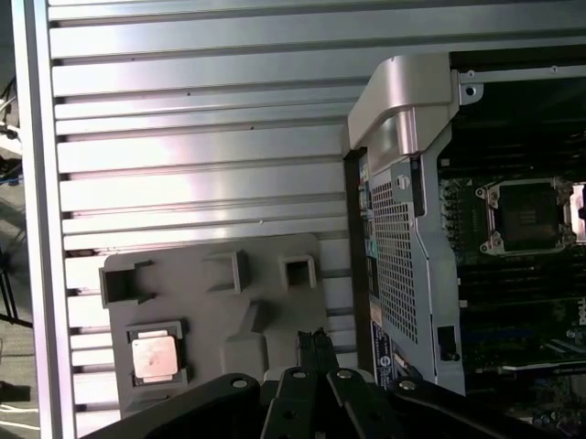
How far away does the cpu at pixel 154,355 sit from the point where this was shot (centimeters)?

Roughly 35.0 cm

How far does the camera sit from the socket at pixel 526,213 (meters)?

Roughly 0.358 m

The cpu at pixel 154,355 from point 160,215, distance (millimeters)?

Roughly 139 mm

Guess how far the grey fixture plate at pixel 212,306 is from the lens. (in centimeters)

Roughly 36.6 cm

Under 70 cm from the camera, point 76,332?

Yes

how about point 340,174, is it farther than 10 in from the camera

Yes

